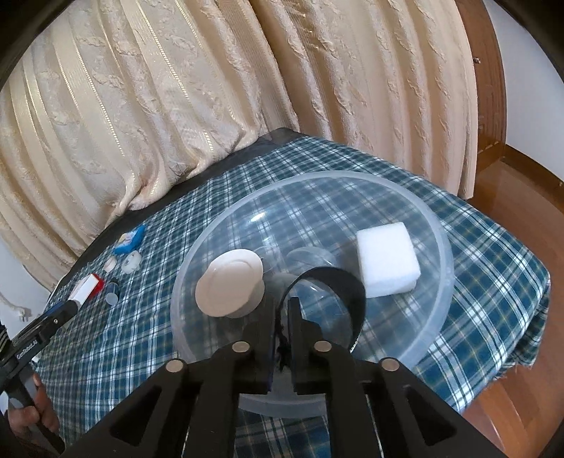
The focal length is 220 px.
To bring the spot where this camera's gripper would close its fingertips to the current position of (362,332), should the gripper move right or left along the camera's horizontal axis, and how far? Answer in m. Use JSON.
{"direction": "right", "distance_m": 0.053}

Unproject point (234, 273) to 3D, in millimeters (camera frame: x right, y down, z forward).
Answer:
(-41, 21, 181)

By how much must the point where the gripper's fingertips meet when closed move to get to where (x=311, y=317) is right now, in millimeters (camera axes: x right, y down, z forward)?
(20, 15, 25)

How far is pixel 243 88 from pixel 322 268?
0.52 m

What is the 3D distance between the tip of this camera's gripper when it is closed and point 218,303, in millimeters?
63

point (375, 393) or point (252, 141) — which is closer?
point (375, 393)

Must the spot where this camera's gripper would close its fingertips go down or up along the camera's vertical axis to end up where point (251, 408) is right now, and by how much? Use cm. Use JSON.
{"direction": "down", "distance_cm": 4.8}

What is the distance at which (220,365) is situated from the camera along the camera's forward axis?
0.07m

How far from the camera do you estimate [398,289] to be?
13.3cm

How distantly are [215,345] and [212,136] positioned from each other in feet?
1.69

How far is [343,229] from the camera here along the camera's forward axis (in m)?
0.21

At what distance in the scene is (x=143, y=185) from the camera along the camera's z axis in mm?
510

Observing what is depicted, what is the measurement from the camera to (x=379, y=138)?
0.70 meters

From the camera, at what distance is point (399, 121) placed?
660mm

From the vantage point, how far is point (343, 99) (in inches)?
20.19

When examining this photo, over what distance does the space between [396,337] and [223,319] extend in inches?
5.47

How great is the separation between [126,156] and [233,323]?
1.843ft

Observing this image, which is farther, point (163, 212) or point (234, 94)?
point (234, 94)

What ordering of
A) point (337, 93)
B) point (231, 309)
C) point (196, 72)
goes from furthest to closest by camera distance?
point (337, 93), point (196, 72), point (231, 309)

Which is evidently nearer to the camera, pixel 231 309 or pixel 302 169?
pixel 231 309

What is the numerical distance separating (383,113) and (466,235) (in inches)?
28.65

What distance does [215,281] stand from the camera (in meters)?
0.18

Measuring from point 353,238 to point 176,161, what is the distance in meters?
0.46

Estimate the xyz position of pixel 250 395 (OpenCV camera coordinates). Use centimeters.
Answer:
(-1.7, 7.9, 9.5)

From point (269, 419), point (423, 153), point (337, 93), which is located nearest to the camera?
point (269, 419)

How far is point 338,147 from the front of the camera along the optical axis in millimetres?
344

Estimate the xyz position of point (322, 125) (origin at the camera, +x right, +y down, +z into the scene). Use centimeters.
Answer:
(11.0, -34.9, 54.1)
